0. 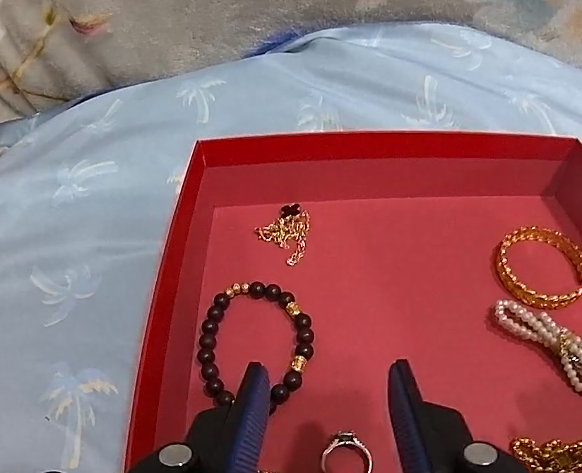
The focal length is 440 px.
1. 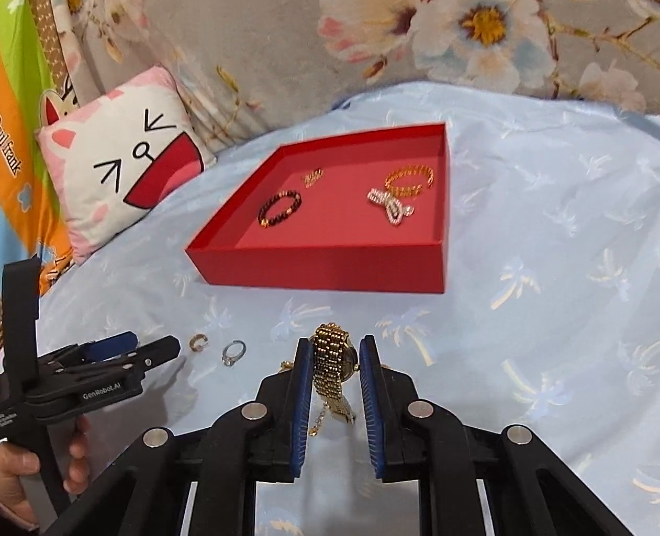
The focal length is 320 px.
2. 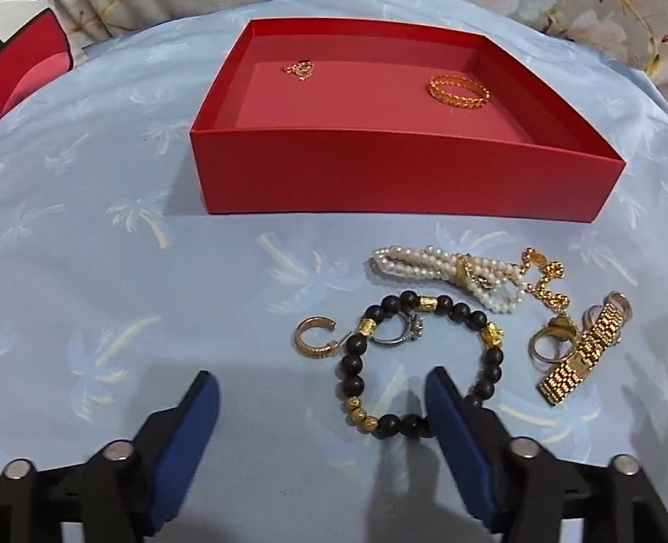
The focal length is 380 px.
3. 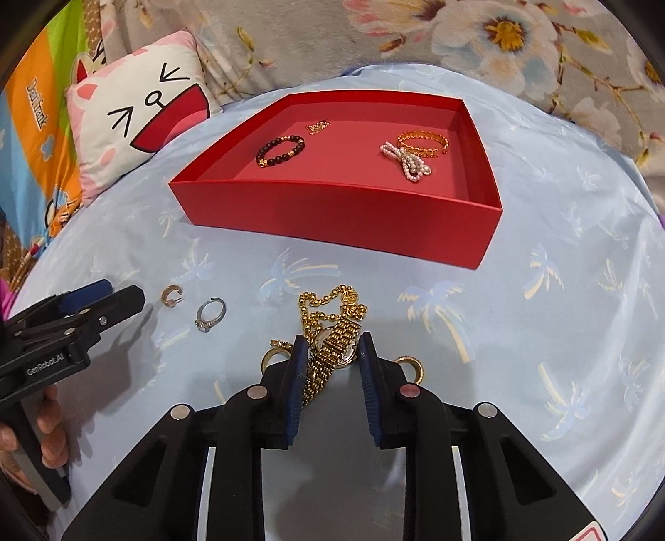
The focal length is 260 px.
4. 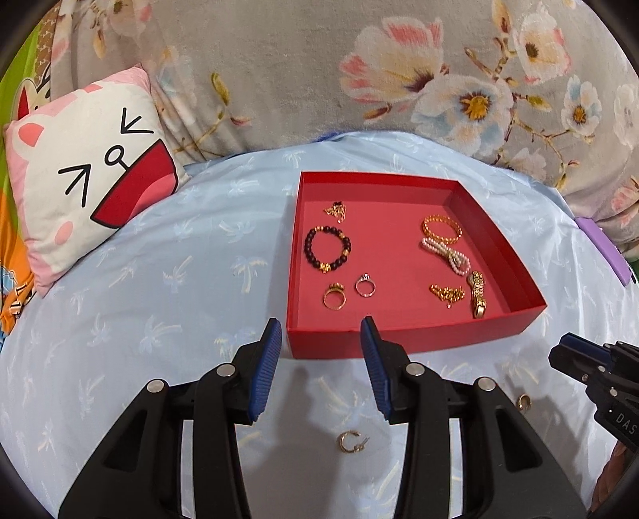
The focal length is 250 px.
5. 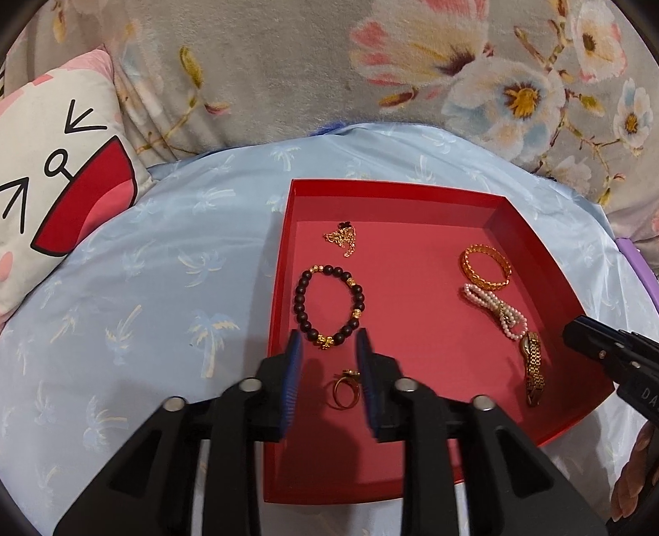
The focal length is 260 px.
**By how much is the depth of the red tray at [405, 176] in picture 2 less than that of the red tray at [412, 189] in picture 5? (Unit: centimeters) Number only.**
6.0

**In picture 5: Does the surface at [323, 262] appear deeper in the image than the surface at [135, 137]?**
no

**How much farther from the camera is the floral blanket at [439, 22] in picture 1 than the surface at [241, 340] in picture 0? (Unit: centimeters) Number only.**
15.5

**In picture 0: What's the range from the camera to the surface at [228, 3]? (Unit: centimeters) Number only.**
32.5

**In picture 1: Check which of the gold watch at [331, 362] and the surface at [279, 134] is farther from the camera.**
surface at [279, 134]

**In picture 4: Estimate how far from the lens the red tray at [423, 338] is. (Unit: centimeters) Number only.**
16.3

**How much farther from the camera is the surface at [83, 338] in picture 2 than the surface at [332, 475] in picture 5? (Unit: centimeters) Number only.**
2.2

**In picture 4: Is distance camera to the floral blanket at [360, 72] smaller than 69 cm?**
yes

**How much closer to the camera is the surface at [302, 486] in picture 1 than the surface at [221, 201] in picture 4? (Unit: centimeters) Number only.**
18.4

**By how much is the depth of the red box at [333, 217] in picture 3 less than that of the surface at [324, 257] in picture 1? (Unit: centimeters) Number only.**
9.3

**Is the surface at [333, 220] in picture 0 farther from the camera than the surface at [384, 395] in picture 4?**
yes

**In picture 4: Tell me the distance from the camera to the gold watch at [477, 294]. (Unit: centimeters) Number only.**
22.4

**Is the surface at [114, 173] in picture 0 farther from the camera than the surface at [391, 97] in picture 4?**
no

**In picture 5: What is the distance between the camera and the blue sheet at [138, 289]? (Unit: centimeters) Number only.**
19.1

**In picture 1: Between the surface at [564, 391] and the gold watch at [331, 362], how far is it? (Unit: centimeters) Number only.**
14.4

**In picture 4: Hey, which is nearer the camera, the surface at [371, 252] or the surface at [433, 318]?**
surface at [433, 318]

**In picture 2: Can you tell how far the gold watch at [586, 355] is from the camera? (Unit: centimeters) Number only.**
13.8

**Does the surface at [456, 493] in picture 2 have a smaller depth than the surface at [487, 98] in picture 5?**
yes

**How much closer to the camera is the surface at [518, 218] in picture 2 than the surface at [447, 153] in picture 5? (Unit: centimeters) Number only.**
10.5

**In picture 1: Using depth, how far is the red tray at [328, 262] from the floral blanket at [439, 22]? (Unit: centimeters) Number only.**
40.0

